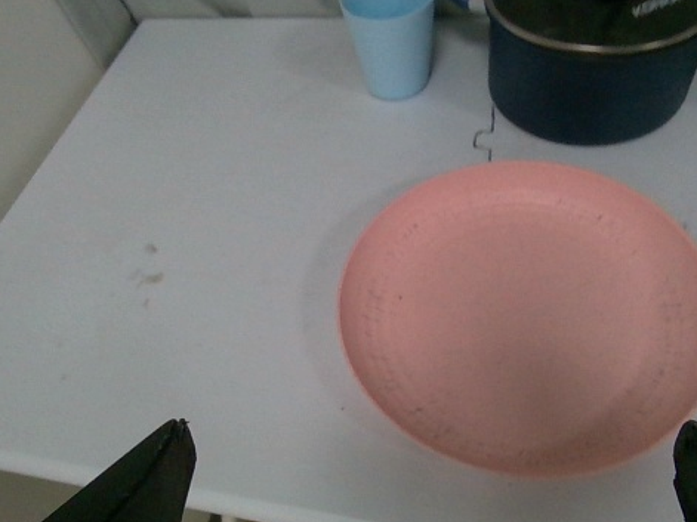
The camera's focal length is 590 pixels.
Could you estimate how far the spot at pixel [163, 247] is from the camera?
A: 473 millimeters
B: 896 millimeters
A
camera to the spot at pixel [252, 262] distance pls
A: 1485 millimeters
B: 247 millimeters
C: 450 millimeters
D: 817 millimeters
C
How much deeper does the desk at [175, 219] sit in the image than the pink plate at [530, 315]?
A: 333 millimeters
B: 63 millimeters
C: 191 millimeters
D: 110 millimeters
D
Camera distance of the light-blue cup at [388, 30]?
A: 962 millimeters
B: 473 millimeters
B
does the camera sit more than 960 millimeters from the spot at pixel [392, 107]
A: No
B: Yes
A
